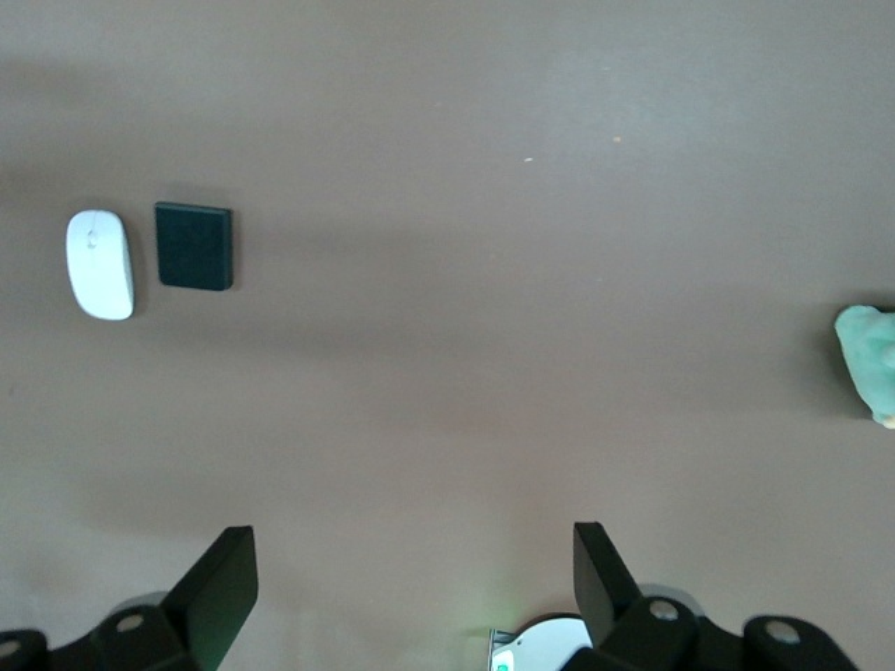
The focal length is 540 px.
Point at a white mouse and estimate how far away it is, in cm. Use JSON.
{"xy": [98, 255], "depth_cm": 52.9}
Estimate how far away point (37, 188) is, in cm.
54.1
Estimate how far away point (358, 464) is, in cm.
62.3
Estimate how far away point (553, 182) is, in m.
0.517
